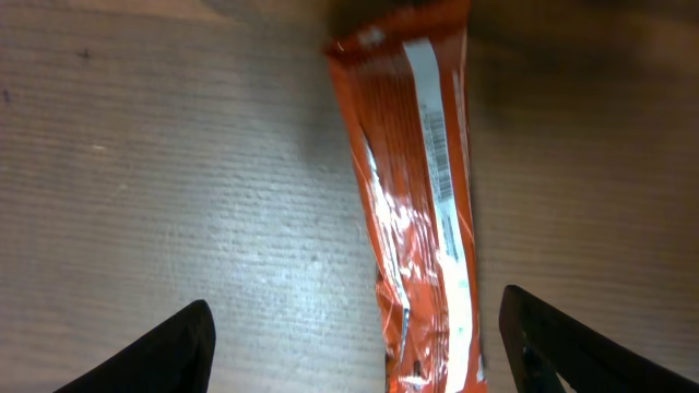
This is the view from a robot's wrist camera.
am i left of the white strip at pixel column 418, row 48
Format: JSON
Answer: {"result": true}
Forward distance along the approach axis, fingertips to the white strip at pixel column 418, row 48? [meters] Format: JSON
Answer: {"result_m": 0.036}
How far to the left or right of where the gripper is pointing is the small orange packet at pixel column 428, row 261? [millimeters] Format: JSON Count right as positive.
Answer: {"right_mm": 28}
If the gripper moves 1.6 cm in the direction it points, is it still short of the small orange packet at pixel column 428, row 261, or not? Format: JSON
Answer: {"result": true}
